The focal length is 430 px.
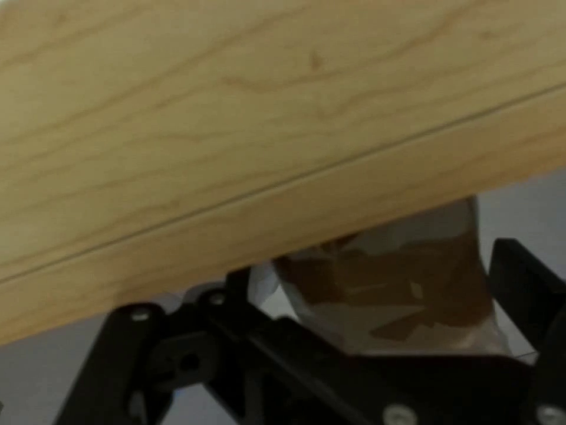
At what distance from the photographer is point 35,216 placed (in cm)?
9.6

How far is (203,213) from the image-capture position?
0.093m

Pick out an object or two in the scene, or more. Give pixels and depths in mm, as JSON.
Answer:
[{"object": "glossy brown packet", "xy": [415, 295], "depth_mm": 142}]

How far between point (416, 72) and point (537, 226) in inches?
15.25

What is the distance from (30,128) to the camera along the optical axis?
3.45 inches

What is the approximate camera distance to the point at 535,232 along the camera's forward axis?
40.2 centimetres

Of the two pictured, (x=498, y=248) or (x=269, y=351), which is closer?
(x=269, y=351)

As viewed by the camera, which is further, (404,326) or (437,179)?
(404,326)

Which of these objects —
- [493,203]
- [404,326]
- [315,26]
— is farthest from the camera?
[493,203]

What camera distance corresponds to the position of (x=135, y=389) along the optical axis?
0.277ft

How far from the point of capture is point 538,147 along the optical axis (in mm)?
82

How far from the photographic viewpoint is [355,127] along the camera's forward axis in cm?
8.3

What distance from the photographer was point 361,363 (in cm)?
8.2

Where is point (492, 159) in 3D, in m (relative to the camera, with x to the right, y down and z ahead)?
(0.041, -0.010, 0.084)

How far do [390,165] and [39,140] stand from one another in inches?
2.78

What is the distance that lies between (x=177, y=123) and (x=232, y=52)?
0.058ft

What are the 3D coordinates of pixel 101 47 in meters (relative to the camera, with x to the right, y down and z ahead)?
(-0.033, -0.030, 0.080)

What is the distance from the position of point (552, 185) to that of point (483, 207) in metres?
0.062
